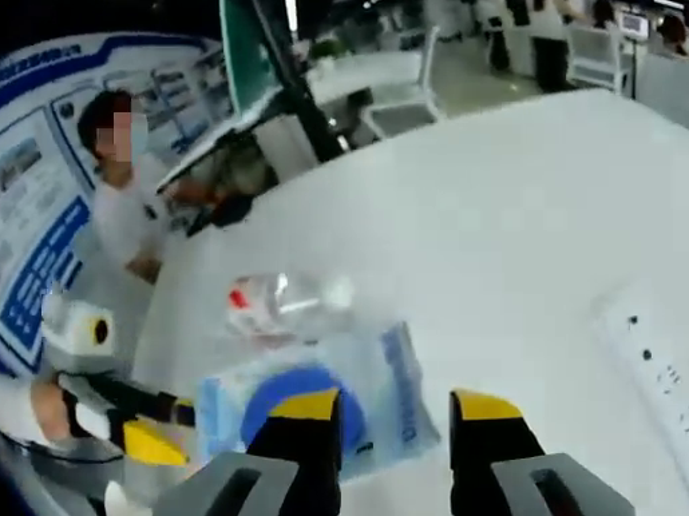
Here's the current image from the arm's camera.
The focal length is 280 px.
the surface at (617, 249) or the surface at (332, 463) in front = surface at (332, 463)
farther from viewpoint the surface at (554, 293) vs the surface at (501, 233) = surface at (501, 233)
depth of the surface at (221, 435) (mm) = 203
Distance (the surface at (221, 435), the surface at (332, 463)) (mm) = 203
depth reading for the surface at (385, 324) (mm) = 235
